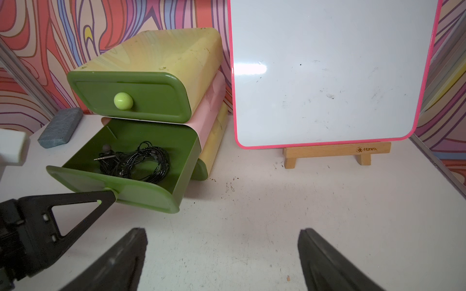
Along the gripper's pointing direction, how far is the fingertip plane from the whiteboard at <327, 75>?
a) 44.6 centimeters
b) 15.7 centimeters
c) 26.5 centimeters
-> c) 26.5 centimeters
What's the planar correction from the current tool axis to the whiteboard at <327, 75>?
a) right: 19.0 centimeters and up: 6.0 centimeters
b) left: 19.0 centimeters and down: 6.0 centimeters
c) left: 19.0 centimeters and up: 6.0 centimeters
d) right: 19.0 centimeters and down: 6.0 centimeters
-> a) right: 19.0 centimeters and up: 6.0 centimeters
